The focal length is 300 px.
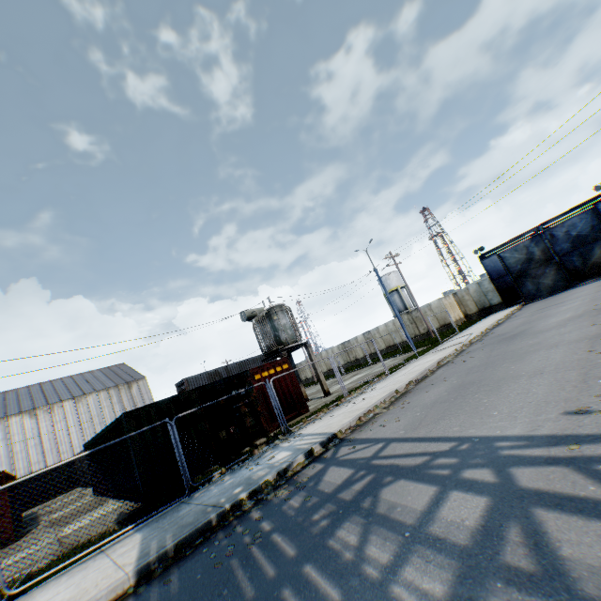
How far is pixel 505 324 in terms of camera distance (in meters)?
19.4

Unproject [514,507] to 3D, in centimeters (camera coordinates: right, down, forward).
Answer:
(226, 219, 318)

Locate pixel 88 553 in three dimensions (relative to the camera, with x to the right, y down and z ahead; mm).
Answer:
(-4999, 5974, 7094)

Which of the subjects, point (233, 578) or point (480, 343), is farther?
point (480, 343)

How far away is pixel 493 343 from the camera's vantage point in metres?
14.1

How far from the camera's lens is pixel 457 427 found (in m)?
5.93

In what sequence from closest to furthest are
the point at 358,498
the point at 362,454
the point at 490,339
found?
the point at 358,498 → the point at 362,454 → the point at 490,339

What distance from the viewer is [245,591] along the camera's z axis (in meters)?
3.65

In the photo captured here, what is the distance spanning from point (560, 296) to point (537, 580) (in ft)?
89.8

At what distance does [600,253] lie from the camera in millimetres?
25578

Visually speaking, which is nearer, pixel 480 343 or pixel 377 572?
pixel 377 572

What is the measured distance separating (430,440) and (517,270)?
1226 inches

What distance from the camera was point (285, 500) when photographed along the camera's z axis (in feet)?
19.3

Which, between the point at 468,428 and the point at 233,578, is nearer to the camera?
the point at 233,578

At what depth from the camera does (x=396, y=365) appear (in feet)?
65.8

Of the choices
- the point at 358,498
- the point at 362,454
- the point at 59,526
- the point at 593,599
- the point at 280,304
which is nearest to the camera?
the point at 593,599

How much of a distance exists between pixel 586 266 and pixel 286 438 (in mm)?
30971

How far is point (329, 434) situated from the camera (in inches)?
348

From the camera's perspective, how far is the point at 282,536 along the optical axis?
15.0 ft

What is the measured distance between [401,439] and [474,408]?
5.72 ft

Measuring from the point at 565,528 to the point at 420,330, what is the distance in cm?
3339

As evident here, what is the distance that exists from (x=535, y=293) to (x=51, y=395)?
65.0 metres

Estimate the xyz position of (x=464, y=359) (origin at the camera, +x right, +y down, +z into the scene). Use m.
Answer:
(7.17, 2.57, 13.14)
